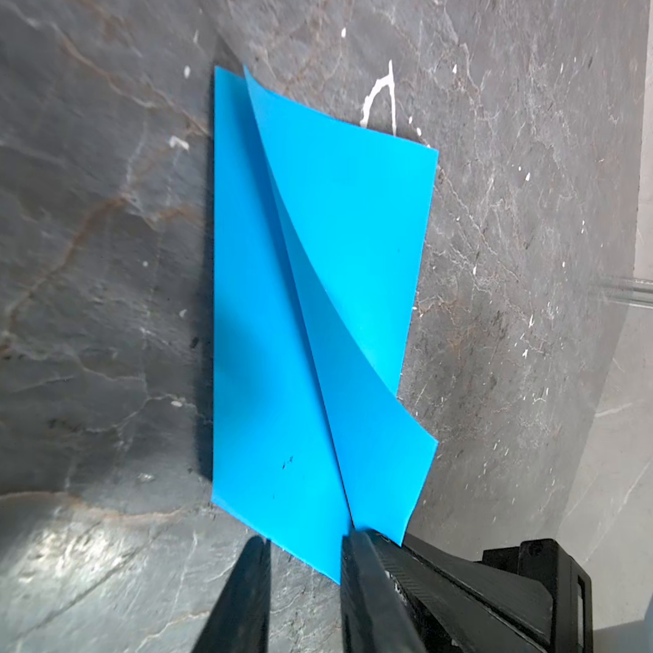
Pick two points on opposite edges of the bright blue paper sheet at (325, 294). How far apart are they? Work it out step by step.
Physical span: about 15.8 cm
Edges: (324, 572), (326, 115)
Span in pixels = sqrt((326 - 324)^2 + (572 - 115)^2) = 457 px
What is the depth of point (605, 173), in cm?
39.8
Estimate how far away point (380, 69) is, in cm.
13.6
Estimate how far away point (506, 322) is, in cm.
27.4
